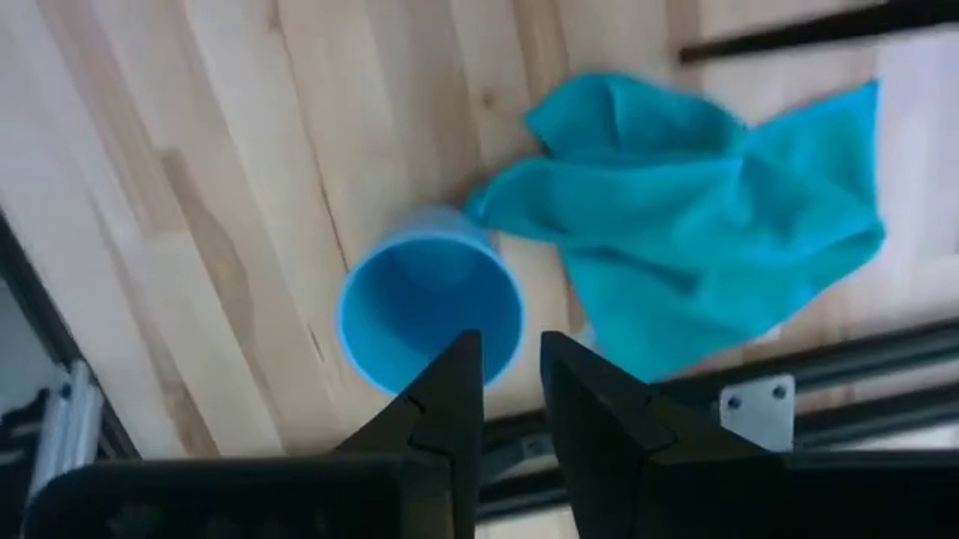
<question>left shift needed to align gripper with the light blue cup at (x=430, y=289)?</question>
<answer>Yes</answer>
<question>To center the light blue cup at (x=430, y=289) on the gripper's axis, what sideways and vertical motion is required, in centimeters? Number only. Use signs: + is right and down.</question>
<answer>(-4.0, 6.4)</answer>
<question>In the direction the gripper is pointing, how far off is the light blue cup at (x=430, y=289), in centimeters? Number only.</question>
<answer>18.5</answer>
